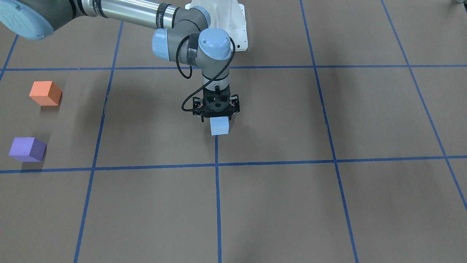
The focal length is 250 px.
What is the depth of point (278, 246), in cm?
74.3
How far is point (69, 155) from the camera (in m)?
0.819
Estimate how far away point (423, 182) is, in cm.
84.3
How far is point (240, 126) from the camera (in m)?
0.894
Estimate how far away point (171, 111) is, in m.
0.910
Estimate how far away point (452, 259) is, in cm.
74.8
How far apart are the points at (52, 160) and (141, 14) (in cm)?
54.4
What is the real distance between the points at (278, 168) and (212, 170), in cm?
21.8
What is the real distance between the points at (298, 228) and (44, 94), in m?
0.931
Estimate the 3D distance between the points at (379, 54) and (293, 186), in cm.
70.7
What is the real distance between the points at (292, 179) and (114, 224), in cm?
56.2
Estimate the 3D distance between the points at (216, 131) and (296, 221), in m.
0.382
